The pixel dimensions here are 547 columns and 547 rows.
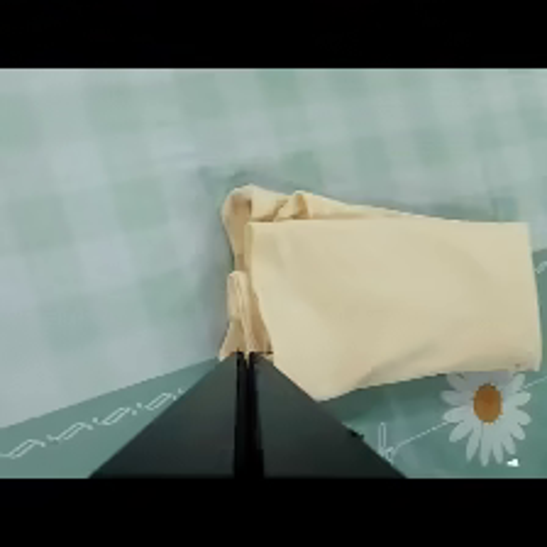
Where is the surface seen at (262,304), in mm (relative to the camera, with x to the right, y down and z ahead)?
(6, 17, 475)

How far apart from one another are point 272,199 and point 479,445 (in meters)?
0.332

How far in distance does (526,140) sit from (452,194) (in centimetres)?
13.2

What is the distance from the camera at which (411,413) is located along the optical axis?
0.565 m

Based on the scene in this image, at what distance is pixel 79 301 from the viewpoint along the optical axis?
44.6cm

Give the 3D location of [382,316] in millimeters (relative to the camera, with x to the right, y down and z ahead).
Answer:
(107, 28, 495)

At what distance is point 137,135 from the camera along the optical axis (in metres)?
0.475

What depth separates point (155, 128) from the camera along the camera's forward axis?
0.482 m

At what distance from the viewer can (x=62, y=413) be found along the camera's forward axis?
435mm

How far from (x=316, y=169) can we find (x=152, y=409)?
0.850 feet

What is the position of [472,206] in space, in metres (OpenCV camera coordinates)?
(0.230, -0.081, 0.618)

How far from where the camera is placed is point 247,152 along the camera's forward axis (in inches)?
20.28

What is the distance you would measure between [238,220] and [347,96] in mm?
175

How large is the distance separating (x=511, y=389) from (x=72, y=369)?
450 millimetres

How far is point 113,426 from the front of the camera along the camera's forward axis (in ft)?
1.475

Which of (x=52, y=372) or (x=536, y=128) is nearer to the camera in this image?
(x=52, y=372)

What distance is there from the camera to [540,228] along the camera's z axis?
0.655m

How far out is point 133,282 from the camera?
46.4 centimetres

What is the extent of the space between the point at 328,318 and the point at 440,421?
18.9 centimetres

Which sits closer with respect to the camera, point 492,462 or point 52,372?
point 52,372
